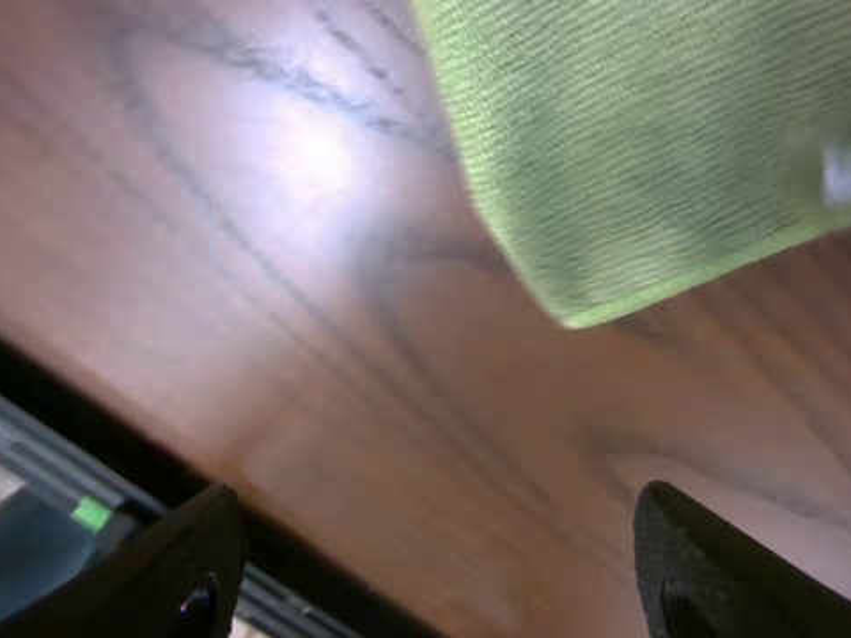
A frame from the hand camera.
How far the fingers are from the cloth at (646,112) (centimeters)?
It measures 10.1 centimetres.
